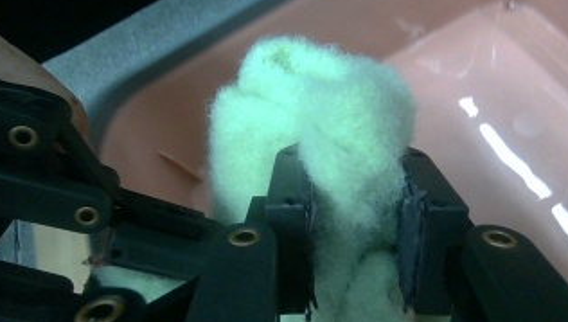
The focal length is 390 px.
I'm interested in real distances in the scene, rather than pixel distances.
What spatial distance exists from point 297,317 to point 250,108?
0.05 meters

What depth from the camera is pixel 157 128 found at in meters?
0.23

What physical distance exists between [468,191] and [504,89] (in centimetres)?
6.6

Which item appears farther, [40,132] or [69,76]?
[69,76]

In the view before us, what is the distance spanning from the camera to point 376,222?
8.3 centimetres

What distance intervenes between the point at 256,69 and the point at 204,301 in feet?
0.18

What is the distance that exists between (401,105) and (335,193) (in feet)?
0.09

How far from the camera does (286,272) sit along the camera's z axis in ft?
0.24

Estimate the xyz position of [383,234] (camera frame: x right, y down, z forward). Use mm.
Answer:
(22, 16, 84)

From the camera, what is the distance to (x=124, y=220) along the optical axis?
0.10m

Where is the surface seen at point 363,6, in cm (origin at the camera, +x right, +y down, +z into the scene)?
(4.4, -8.5, 21.1)

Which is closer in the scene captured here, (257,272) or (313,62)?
(257,272)

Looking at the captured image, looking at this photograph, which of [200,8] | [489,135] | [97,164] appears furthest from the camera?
[200,8]

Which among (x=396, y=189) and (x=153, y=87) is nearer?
(x=396, y=189)

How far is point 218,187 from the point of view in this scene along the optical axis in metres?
0.10

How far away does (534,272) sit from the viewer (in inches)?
2.31

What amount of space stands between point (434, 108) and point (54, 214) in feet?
0.65

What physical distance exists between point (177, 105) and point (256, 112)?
0.467ft

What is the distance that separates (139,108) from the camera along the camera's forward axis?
21.1 cm

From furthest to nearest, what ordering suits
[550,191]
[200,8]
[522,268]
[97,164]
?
[200,8]
[550,191]
[97,164]
[522,268]

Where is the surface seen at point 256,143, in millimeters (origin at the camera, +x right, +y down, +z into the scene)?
(-6, -4, 91)

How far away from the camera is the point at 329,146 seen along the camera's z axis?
7.9 cm

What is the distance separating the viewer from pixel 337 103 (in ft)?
0.26
